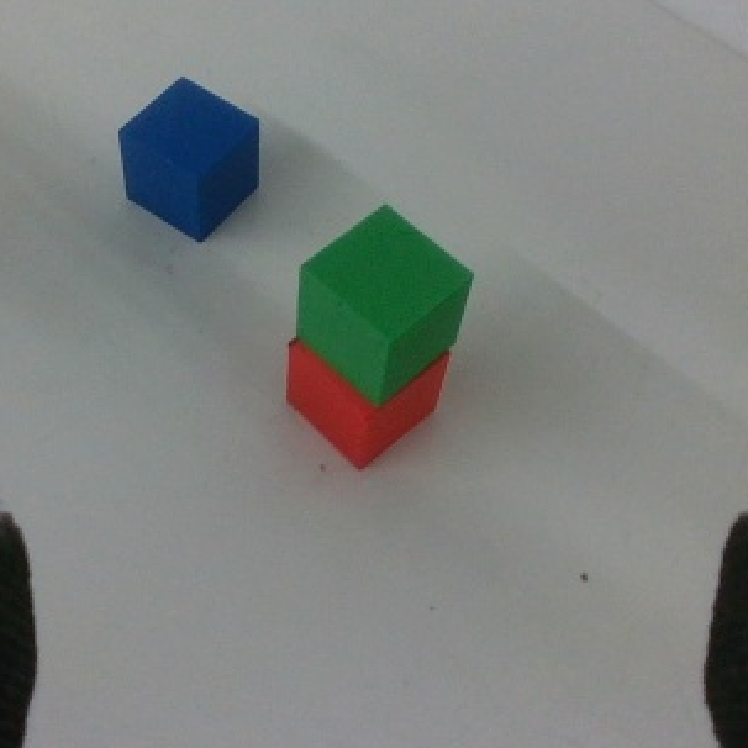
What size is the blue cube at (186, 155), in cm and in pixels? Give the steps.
Physical size ≈ 7.1 cm
Opposite edges: (131, 122), (249, 194)
Size in pixels = √((249 − 131)² + (194 − 122)²) = 138 px
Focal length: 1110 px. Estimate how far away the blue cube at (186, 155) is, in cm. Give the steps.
Distance = focal length × physical size / size in pixels = 1110 × 7.1 / 138 = 57.1 cm
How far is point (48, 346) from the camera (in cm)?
53.4
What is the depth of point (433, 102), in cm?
63.6
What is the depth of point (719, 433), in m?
0.531
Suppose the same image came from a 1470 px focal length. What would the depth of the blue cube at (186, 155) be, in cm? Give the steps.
Distance = focal length × physical size / size in pixels = 1470 × 7.1 / 138 = 75.6 cm
